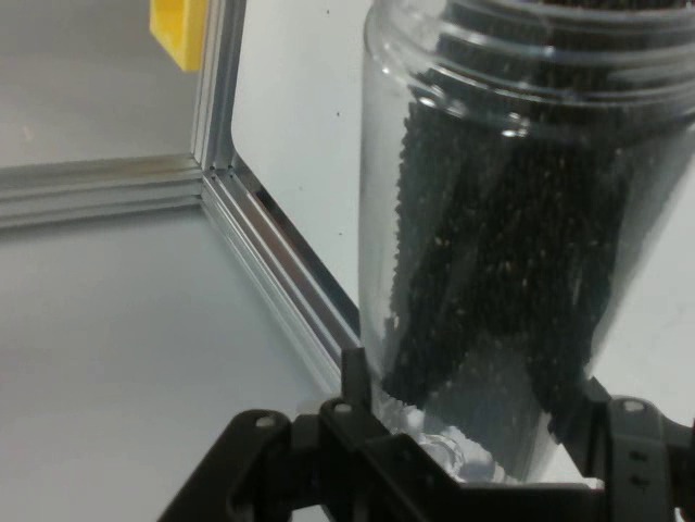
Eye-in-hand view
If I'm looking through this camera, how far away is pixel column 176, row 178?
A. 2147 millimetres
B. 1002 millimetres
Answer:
B
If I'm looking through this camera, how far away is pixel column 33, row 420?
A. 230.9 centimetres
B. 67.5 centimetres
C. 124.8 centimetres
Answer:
B
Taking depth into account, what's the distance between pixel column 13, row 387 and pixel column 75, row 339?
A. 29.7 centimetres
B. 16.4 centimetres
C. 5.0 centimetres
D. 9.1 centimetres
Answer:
D
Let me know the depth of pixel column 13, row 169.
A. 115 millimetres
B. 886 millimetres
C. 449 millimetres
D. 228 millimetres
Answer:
B
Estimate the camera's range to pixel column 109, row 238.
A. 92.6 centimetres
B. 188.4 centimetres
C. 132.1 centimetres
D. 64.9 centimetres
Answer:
A
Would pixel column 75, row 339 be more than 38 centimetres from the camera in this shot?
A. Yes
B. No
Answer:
A
